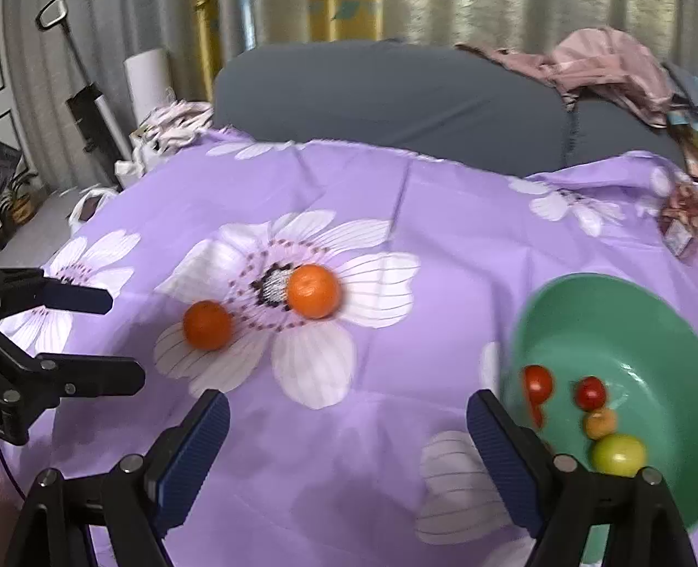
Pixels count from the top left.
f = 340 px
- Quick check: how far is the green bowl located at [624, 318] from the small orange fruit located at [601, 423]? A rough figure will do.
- In the real scene, the green bowl located at [624, 318] and the small orange fruit located at [601, 423] are separated by 9 cm, point to point.
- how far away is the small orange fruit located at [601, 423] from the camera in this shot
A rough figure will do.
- The small orange fruit located at [601, 423] lies at roughly 17 cm from the camera.
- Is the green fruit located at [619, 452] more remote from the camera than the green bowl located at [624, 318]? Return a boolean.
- False
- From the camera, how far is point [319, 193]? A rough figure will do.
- The camera sees point [319, 193] at a depth of 44 cm.
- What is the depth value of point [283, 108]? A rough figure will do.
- From where the picture was taken, point [283, 108] is about 63 cm away.
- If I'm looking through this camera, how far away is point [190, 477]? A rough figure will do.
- Seen from the camera, point [190, 477] lies at a depth of 7 cm.
